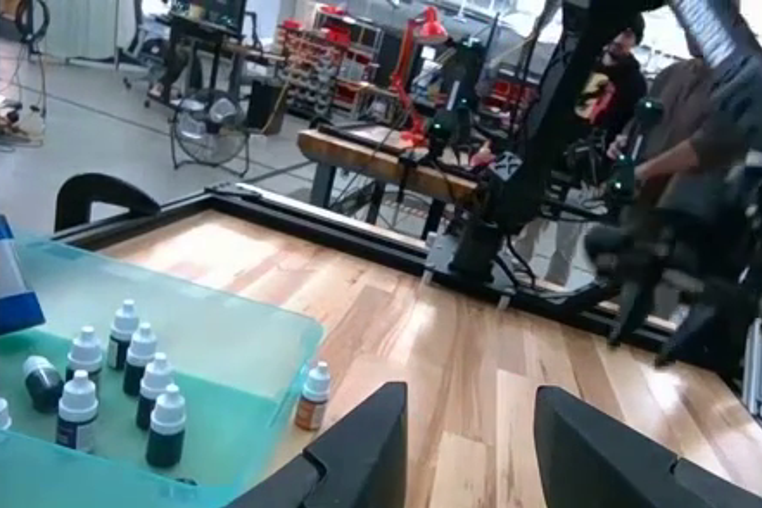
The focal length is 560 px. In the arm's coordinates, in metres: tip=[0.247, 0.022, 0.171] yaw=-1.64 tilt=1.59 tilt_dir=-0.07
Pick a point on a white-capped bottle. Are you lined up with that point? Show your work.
White-capped bottle: pixel (75, 434)
Spot straight below the gripper: below the image
Error right in the image ≈ -0.165 m
Error up in the image ≈ 0.166 m
Image right, in the arm's axes = (cos(yaw), sin(yaw)) = (cos(-1.64), sin(-1.64)) = (-0.069, -0.998)
Image up, in the arm's axes = (-sin(yaw), cos(yaw)) = (0.998, -0.069)
Move = error right × image right + error up × image up = -0.165 × (-0.069, -0.998) + 0.166 × (0.998, -0.069) = (0.177, 0.153) m
Goal = tip + move = (0.247, 0.022) + (0.177, 0.153) = (0.424, 0.175) m
Length of the move = √(0.177² + 0.153²) = 0.234 m
Lined up (within 0.02 m)? 0.234 ≥ 0.02, so no
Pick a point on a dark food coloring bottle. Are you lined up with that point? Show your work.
Dark food coloring bottle: pixel (168, 417)
Spot straight below the gripper: below the image
Error right in the image ≈ -0.120 m
Error up in the image ≈ 0.173 m
Image right, in the arm's axes = (cos(yaw), sin(yaw)) = (cos(-1.64), sin(-1.64)) = (-0.069, -0.998)
Image up, in the arm's axes = (-sin(yaw), cos(yaw)) = (0.998, -0.069)
Move = error right × image right + error up × image up = -0.120 × (-0.069, -0.998) + 0.173 × (0.998, -0.069) = (0.181, 0.108) m
Goal = tip + move = (0.247, 0.022) + (0.181, 0.108) = (0.428, 0.130) m
Length of the move = √(0.181² + 0.108²) = 0.211 m
Lined up (within 0.02 m)? 0.211 ≥ 0.02, so no
